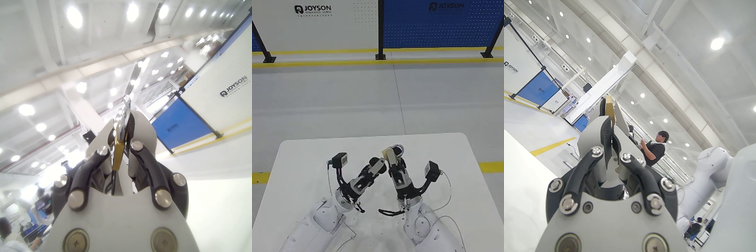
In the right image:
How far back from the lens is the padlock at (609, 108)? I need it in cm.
That's 16.0 cm.
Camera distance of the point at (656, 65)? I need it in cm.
Roughly 606.8 cm from the viewpoint.
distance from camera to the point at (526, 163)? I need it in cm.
38.4 cm, roughly.
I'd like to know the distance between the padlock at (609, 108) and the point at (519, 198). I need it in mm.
roughly 379 mm
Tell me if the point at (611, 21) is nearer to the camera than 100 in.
Nope.
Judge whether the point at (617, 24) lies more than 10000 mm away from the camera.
Nope.
